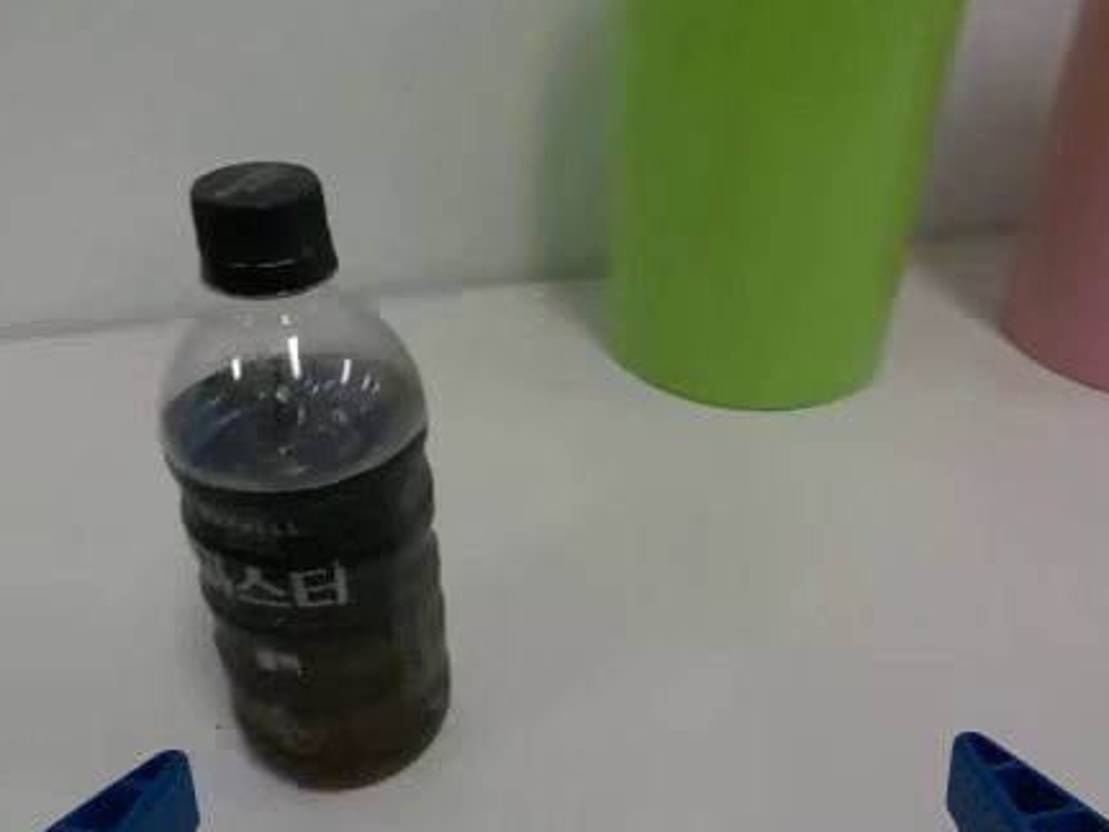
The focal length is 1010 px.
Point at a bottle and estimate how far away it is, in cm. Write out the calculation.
Location: (296, 445)
Edge pixels: (181, 486), (427, 464)
Apparent size = √((427 − 181)² + (486 − 464)²) = 247 px
Physical size ≈ 6.2 cm
Depth = focal length × physical size ÷ apparent size = 1010 × 6.2 ÷ 247 = 25.4 cm
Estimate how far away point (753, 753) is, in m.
0.324
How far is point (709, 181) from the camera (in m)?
0.448
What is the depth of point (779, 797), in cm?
31.0
